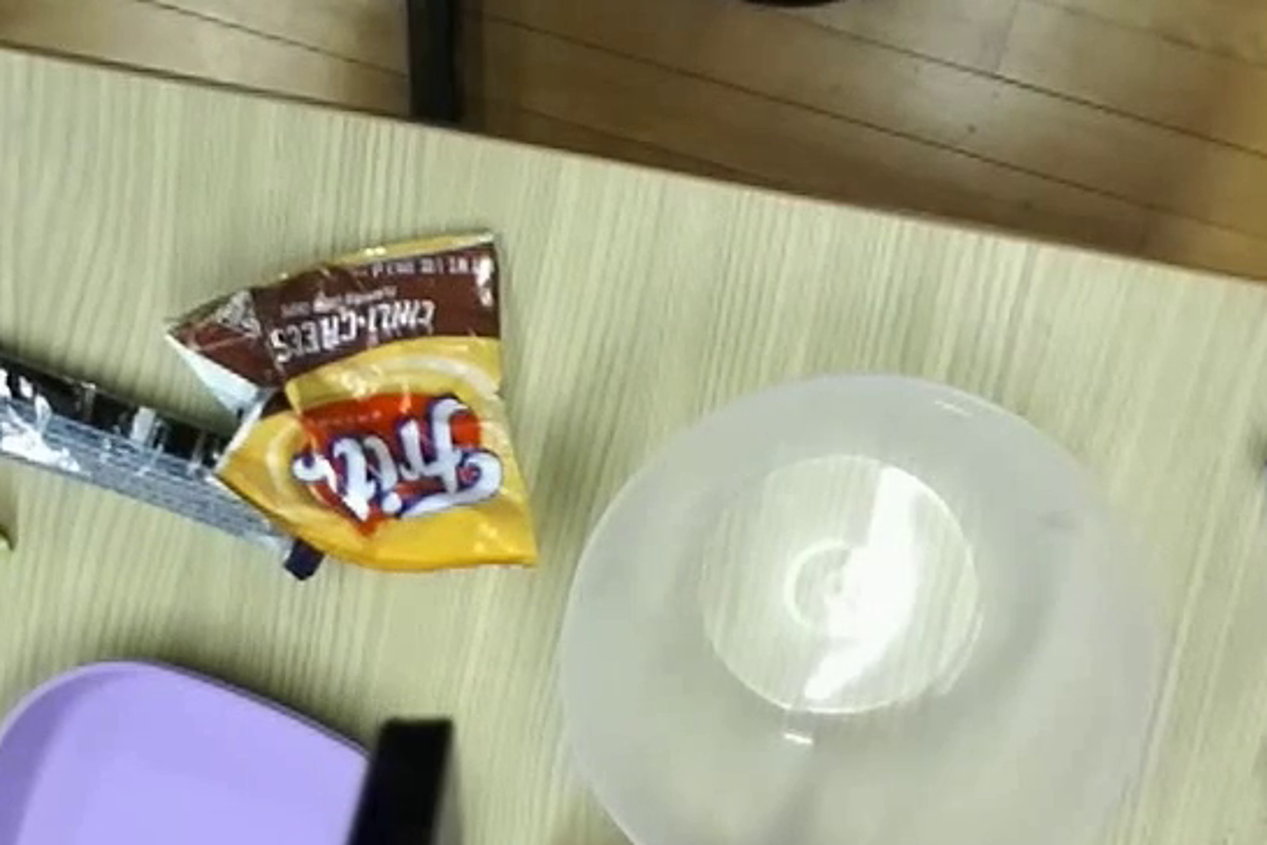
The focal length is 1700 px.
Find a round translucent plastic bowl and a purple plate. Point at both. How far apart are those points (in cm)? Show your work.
Round translucent plastic bowl: at (855, 620), depth ≈ 65.6 cm
Purple plate: at (165, 795), depth ≈ 69.5 cm
Gap across the image ≈ 28.5 cm
Depth gap = 69.5 - 65.6 = 3.9 cm
Distance = √(gap across the image² + depth gap²) = √(28.5² + 3.9²) = 28.8 cm
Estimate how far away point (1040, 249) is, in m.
0.608
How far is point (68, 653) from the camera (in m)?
0.680
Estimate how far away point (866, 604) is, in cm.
65.3
